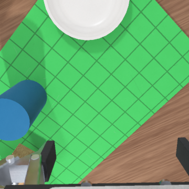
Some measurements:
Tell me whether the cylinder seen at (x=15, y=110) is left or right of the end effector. Left.
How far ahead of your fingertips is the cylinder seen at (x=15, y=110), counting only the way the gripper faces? 0.054 m.
